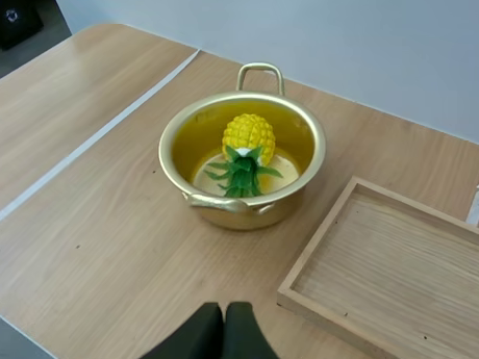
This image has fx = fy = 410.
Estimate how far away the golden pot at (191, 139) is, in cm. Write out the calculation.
Actual span: about 15.9 cm
Edge pixels: (204, 99), (291, 211)
Span in the image = sqrt((291 - 204)^2 + (211 - 99)^2) = 142 px
Depth = focal length * actual span / span in the image = 410 * 15.9 / 142 = 45.9 cm
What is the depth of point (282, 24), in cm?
52.4
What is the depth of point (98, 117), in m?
0.540
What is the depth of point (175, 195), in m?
0.455
